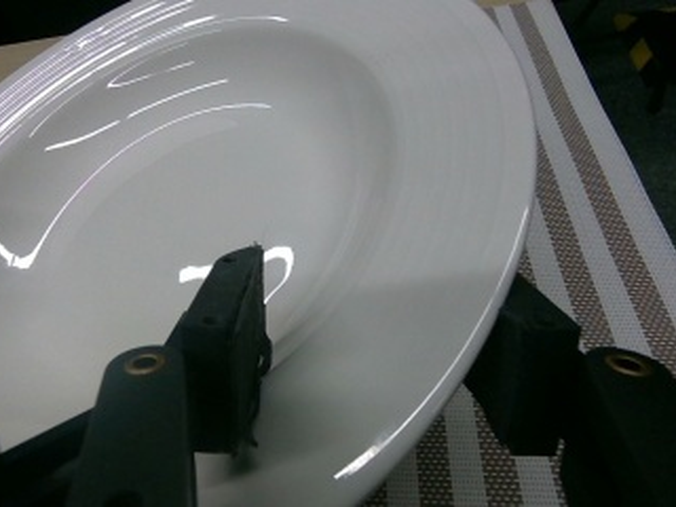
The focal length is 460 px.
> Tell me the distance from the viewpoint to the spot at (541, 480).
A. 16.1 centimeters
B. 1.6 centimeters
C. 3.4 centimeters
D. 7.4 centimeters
A
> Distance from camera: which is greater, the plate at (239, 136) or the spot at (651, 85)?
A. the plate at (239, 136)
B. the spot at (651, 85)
B
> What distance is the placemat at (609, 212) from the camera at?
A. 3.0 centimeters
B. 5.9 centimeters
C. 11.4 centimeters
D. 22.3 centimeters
D
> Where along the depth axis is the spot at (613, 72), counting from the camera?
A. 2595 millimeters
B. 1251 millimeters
B
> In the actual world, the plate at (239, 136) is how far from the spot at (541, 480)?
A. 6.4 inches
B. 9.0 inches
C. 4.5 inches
A
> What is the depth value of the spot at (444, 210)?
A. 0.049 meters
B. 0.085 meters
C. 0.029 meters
B
